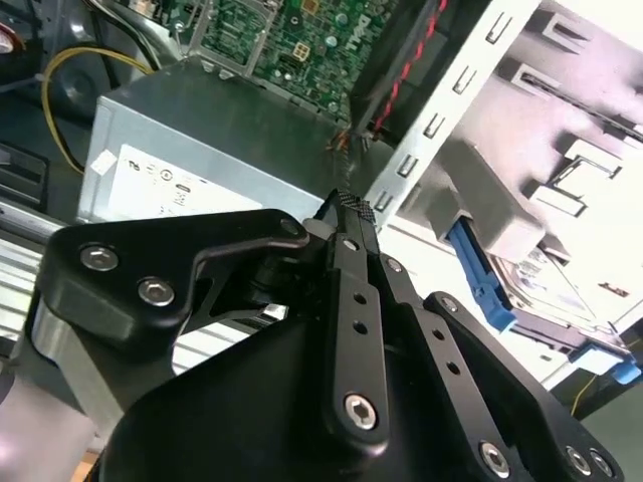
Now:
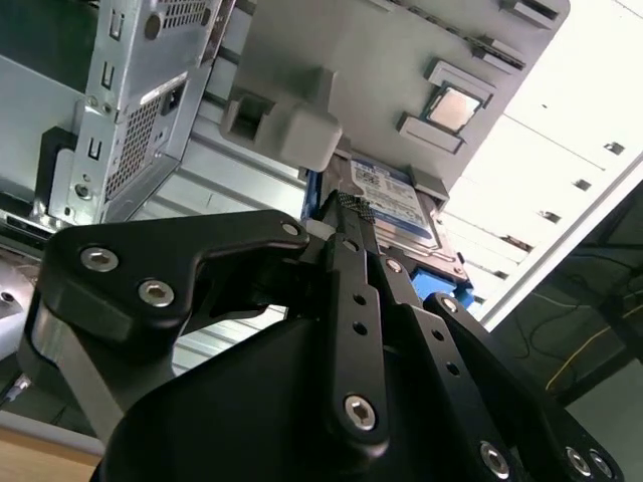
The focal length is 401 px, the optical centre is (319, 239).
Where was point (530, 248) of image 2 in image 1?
[626, 294]
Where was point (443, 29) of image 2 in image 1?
[581, 110]
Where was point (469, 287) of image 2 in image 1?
[633, 358]
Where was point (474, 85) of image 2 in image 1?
[605, 159]
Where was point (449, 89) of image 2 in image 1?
[582, 163]
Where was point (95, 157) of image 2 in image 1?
hidden
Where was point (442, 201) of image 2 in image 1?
[566, 261]
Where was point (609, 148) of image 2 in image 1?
out of view
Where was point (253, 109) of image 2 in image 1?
hidden
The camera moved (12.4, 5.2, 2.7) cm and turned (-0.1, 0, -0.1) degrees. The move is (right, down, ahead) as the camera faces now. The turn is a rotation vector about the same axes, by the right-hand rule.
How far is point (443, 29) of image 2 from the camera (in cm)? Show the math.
Same point in image 1: (581, 110)
Lens distortion: small
Without the rotation = (581, 110) rotated by (0.1, 0, 0.1) degrees = (581, 110)
Shift in x = 581 - 443 = 138 px
Pixels from centre = 581 - 319 = 262 px
Depth = (focal length × move right - pixels from centre × move ahead) / shift = (401 × 12.4 - 262 × 2.7) / 138 = (4972.4 - 707.4) / 138 = 4265 / 138 = 30.9 cm
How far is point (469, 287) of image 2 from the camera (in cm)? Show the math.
Same point in image 1: (633, 358)
Lens distortion: small
Without the rotation = (633, 358) rotated by (0.1, 0, 0.1) degrees = (633, 358)
Shift in x = 633 - 469 = 164 px
Pixels from centre = 633 - 319 = 314 px
Depth = (focal length × move right - pixels from centre × move ahead) / shift = (401 × 12.4 - 314 × 2.7) / 164 = (4972.4 - 847.8) / 164 = 4124.6 / 164 = 25.2 cm
